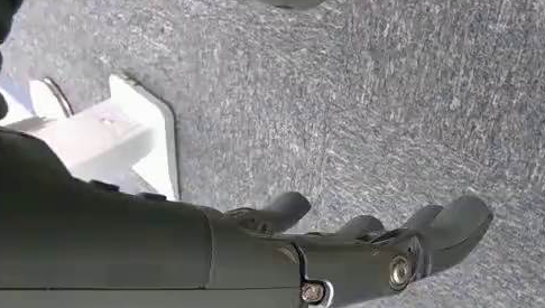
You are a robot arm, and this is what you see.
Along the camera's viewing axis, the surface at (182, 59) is 108.4 cm out.
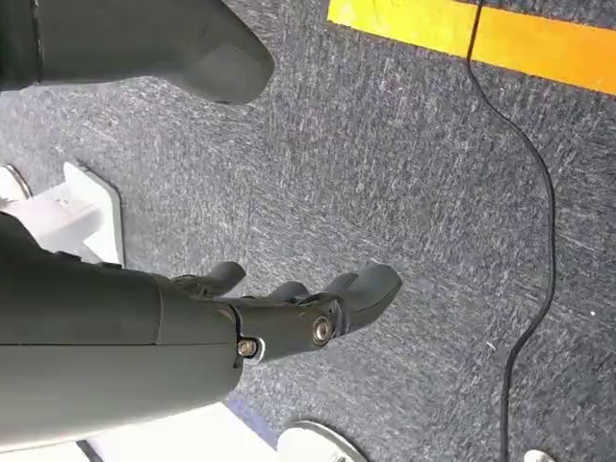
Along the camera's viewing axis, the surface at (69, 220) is 111.9 cm out.
